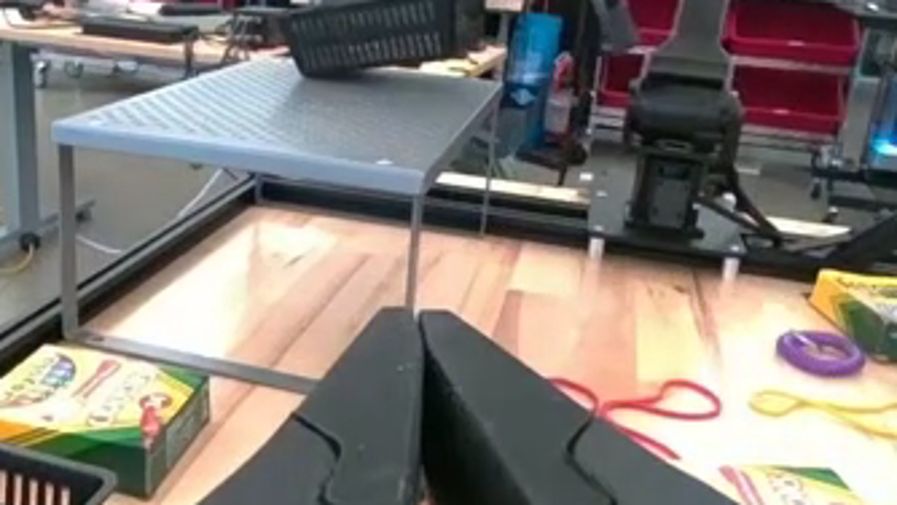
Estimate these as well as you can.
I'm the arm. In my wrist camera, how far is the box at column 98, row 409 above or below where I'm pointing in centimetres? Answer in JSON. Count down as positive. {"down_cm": 17.6}
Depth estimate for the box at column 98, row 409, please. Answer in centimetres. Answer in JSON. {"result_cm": 41.1}
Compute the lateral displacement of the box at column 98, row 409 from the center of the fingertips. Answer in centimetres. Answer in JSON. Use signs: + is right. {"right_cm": -12.5}
